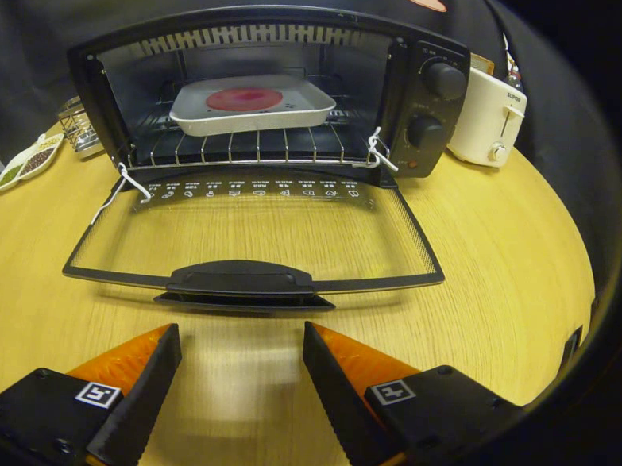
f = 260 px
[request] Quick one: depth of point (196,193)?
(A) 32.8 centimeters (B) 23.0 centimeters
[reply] (B) 23.0 centimeters
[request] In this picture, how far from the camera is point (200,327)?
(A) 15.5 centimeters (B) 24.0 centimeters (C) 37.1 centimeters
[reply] (A) 15.5 centimeters
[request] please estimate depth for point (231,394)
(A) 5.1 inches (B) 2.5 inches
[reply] (A) 5.1 inches
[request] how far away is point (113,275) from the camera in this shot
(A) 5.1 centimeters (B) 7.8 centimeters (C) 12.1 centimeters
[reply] (C) 12.1 centimeters
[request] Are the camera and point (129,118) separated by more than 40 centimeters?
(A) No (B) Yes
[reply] (A) No
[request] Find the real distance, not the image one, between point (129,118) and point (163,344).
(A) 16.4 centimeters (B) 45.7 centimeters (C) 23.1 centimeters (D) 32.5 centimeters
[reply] (C) 23.1 centimeters
